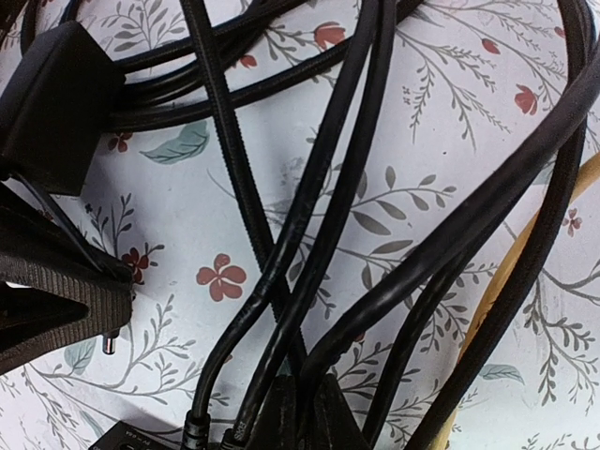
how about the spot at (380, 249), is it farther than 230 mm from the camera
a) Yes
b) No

b

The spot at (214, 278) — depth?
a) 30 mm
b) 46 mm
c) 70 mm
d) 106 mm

d

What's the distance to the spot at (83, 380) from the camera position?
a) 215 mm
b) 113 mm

b

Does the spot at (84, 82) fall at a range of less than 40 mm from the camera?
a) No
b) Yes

a

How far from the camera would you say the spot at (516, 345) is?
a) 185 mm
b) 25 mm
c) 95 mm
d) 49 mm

c

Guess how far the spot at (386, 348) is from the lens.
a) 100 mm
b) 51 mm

a

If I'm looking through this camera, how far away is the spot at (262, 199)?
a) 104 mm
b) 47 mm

a

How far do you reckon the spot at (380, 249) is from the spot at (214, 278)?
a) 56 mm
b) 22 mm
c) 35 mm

a

